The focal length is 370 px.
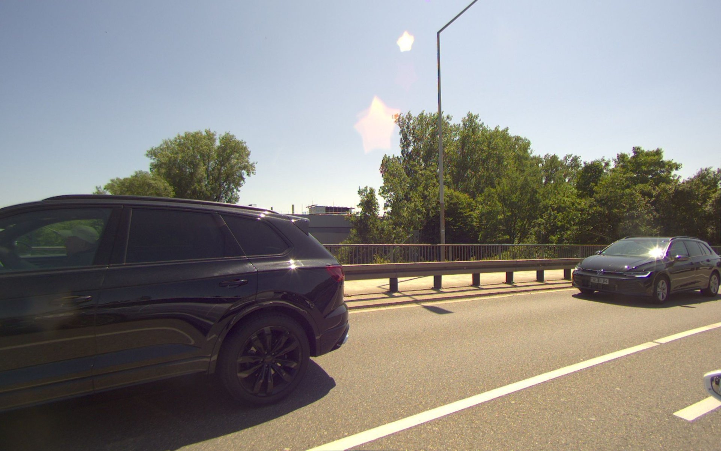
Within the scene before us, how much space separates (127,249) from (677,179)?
1334 inches

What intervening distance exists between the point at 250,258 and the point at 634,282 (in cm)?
876

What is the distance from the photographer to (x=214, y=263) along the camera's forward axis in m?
2.98

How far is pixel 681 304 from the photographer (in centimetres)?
775

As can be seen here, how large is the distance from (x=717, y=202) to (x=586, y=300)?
25706 mm

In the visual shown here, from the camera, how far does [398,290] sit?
330 inches

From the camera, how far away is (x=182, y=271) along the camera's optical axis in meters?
2.92

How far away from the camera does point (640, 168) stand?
29267 millimetres

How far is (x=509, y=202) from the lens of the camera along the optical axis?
151 feet

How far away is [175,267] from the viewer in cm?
283

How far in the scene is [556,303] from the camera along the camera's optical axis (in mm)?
7533

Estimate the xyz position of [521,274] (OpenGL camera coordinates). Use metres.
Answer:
(4.97, -1.41, -11.63)

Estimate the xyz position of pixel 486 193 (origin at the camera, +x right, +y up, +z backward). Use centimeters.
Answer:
(1501, 402, -4491)

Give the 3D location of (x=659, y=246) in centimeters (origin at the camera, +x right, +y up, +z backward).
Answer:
(767, -45, -955)

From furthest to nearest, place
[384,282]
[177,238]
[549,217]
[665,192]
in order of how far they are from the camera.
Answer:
1. [549,217]
2. [665,192]
3. [384,282]
4. [177,238]

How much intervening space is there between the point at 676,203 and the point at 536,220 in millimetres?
17096

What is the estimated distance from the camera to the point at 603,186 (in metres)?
28.4

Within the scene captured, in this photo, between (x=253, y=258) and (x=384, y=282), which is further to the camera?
(x=384, y=282)

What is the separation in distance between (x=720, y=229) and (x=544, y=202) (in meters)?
18.4

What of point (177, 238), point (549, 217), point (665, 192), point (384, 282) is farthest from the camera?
point (549, 217)

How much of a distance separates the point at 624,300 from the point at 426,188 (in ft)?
137

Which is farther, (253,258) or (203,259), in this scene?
(253,258)
